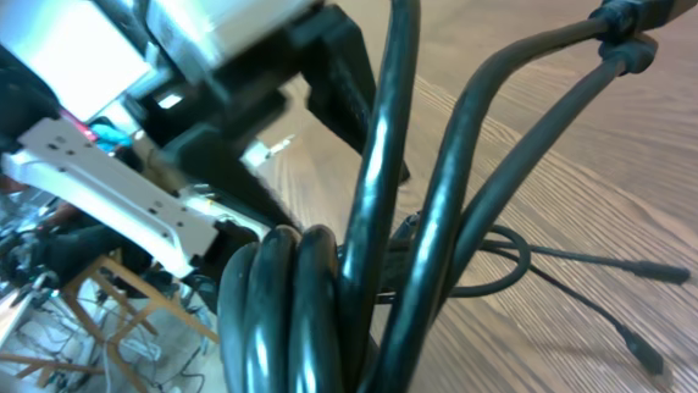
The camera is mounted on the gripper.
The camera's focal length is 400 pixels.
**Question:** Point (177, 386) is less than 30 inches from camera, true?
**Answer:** no

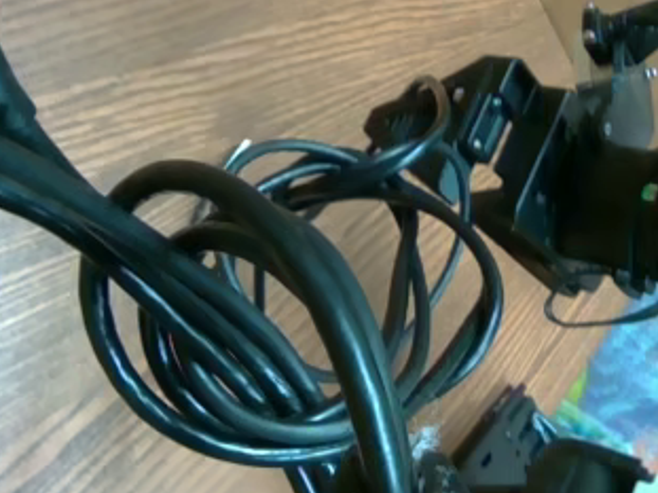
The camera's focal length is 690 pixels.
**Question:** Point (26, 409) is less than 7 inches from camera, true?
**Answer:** no

